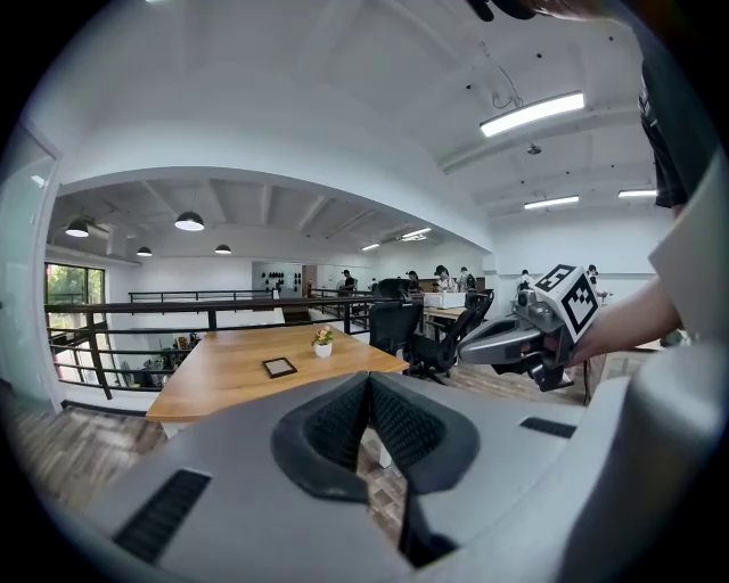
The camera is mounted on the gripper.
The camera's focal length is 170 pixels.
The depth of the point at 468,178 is 116.9 inches.
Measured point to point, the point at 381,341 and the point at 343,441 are 45.2 inches apart.
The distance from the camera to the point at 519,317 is 7.9 inches.
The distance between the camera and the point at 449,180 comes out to 121.0 inches.
